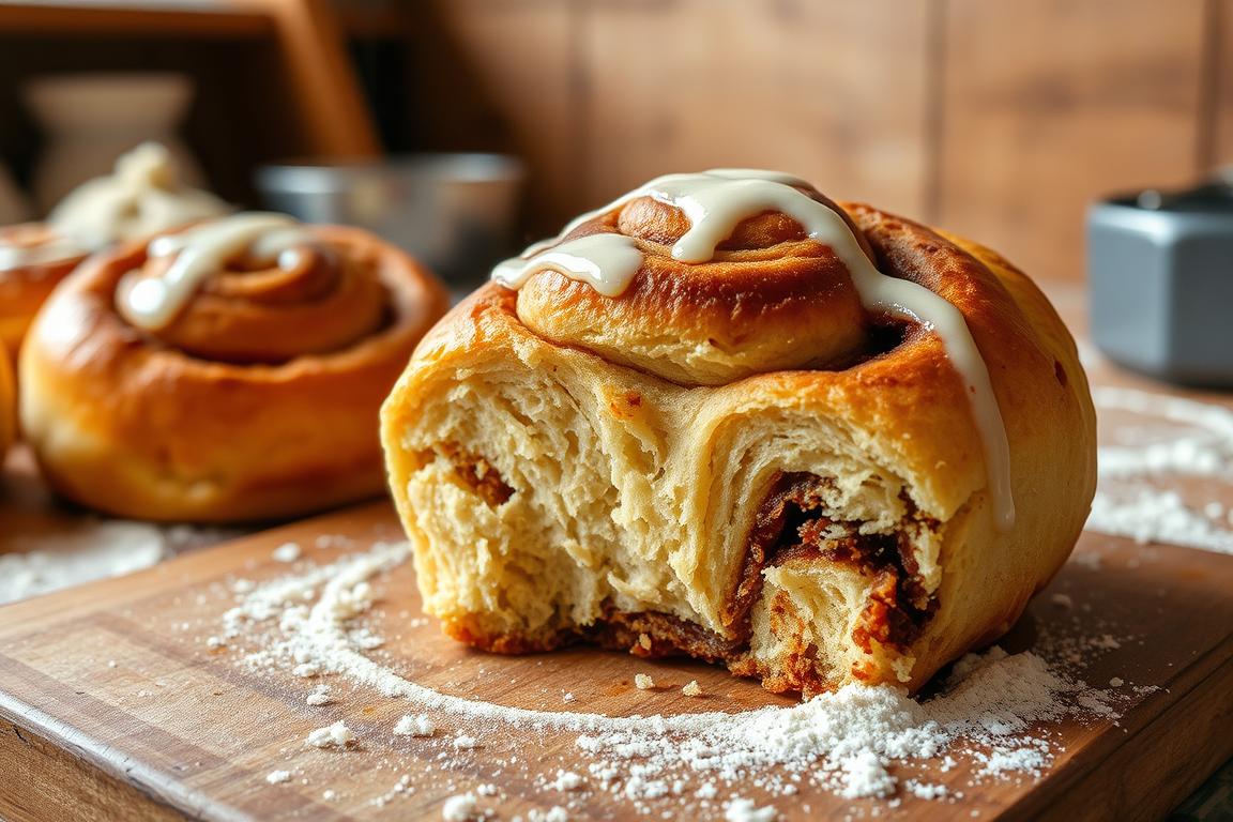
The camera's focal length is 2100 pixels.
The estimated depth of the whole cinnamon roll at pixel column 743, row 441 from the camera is 291 mm.
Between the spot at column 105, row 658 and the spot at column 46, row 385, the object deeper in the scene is the spot at column 46, row 385.
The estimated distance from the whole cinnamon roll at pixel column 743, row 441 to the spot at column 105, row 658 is 100 mm.
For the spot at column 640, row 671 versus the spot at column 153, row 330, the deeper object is the spot at column 153, row 330.
